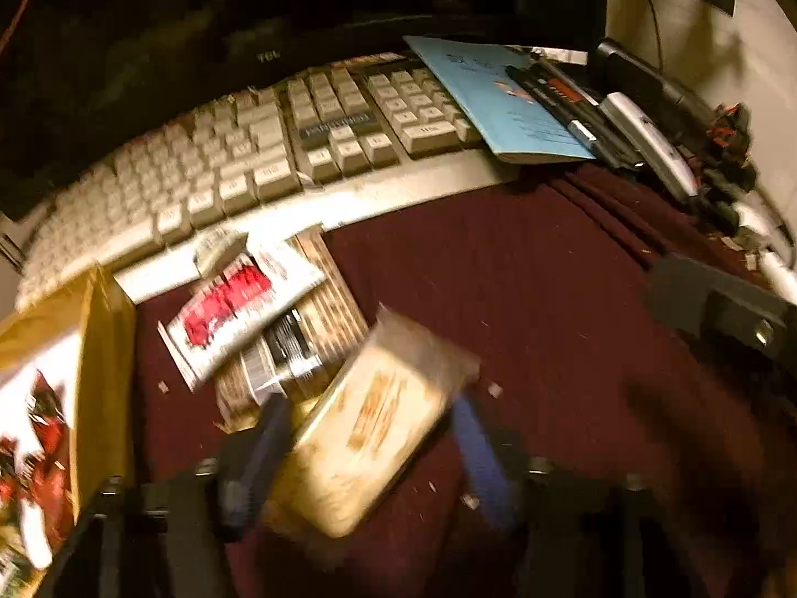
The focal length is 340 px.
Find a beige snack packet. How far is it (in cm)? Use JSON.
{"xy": [372, 429], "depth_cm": 10.5}
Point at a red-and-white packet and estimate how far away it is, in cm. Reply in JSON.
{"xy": [234, 308], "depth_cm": 13.1}
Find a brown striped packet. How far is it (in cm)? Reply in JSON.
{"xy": [333, 302], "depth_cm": 13.7}
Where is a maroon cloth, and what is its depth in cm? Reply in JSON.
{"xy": [527, 291], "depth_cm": 15.0}
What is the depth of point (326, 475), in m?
0.100
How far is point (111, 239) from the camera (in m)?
0.191
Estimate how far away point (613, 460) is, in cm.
10.2
